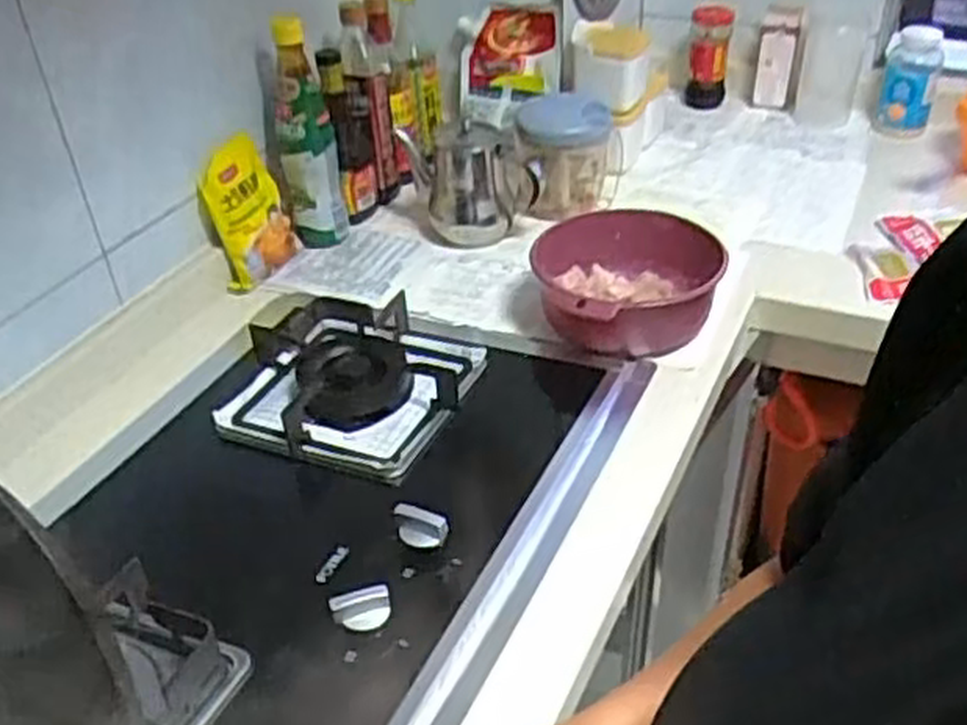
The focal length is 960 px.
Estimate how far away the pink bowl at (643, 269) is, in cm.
104.7
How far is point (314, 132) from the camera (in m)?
1.084
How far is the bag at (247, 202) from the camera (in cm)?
110.8
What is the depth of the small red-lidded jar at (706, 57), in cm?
152.2
